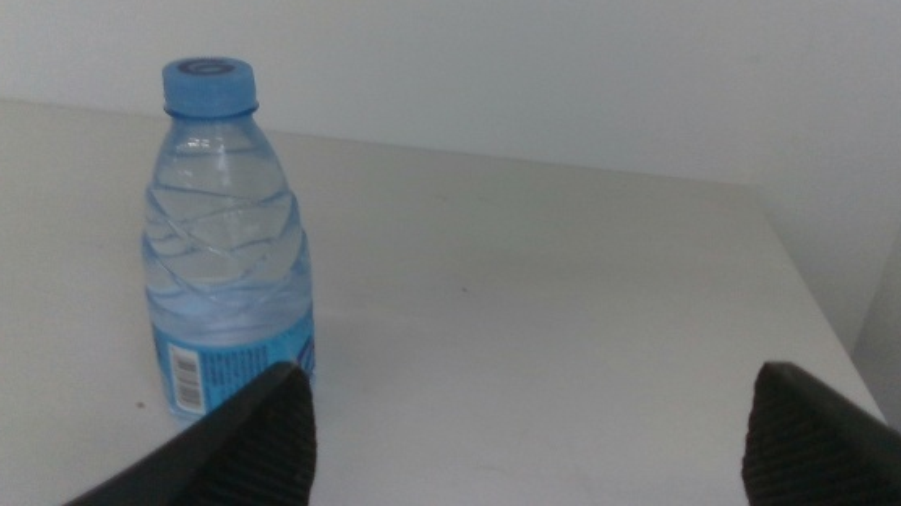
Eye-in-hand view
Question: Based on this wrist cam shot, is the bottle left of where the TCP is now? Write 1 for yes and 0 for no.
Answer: 1

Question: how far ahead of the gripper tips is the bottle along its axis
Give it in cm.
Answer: About 15.6 cm.

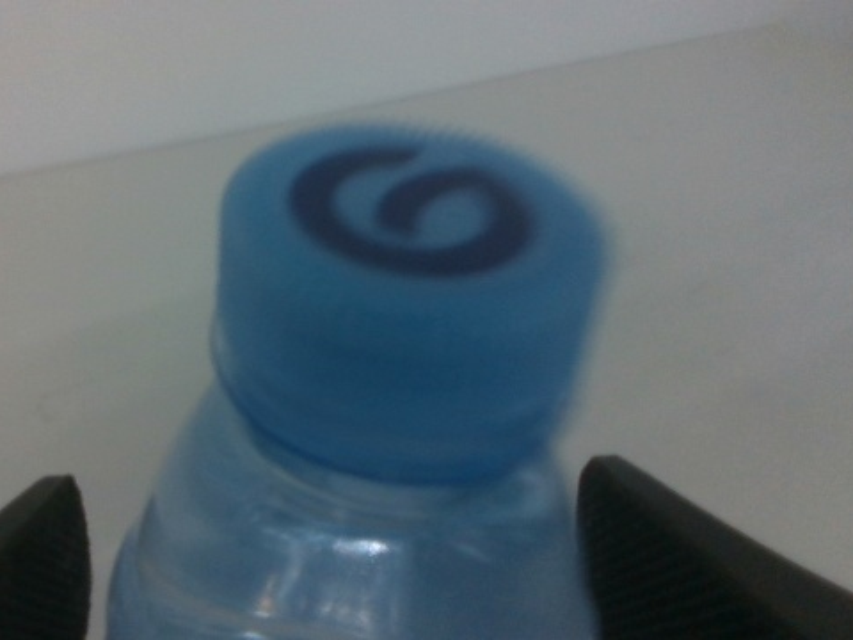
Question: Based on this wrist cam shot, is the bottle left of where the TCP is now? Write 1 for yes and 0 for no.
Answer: 0

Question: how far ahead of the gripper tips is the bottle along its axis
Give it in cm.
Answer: About 11.9 cm.

